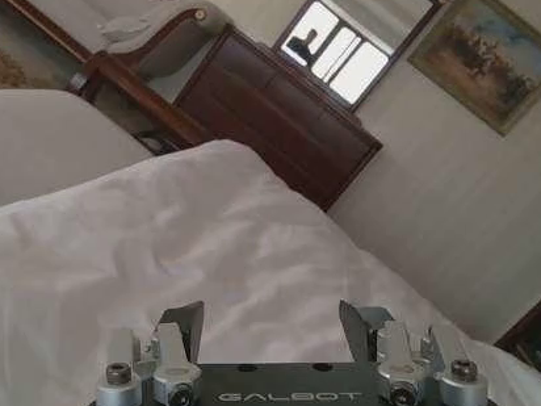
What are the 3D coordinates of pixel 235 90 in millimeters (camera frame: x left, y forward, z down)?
(206, 3027, -660)

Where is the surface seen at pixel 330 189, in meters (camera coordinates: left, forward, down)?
(-0.351, 3.091, -0.077)

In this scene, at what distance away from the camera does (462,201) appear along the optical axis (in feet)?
11.44

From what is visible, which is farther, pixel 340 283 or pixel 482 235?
pixel 482 235

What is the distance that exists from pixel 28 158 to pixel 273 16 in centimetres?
263.4

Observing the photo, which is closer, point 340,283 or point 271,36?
point 340,283

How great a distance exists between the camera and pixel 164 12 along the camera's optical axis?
2816 millimetres

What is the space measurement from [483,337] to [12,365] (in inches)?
148.24

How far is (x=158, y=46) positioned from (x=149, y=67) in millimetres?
202

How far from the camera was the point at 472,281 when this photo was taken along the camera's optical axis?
11.755ft

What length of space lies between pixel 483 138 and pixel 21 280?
11.135 ft

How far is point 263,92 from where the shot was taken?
301.3 cm

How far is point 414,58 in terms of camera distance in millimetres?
3331

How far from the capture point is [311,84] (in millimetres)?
2992

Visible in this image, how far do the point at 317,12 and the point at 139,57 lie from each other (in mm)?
1203

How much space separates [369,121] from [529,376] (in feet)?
7.13

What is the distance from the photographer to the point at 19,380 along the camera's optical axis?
0.37m

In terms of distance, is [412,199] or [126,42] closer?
[126,42]

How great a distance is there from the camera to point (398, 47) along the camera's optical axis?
3.31 meters

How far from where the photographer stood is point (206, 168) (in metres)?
1.14

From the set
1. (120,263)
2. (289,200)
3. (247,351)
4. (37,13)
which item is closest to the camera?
(120,263)

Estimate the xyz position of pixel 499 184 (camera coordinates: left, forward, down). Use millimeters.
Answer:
(-1490, 3437, -119)

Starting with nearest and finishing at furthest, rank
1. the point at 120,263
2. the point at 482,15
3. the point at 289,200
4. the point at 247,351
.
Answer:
the point at 120,263 → the point at 247,351 → the point at 289,200 → the point at 482,15
